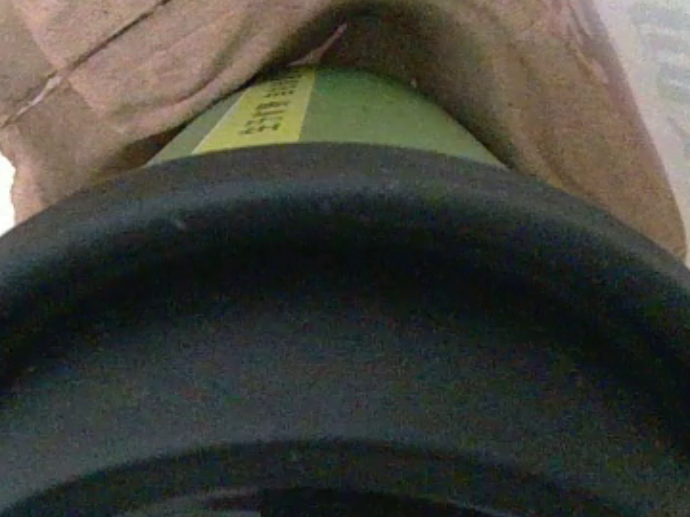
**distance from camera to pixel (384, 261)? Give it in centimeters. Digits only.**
6

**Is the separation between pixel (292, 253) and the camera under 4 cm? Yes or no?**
no

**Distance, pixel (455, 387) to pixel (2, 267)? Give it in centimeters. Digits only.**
4

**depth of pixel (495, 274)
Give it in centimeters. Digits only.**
6

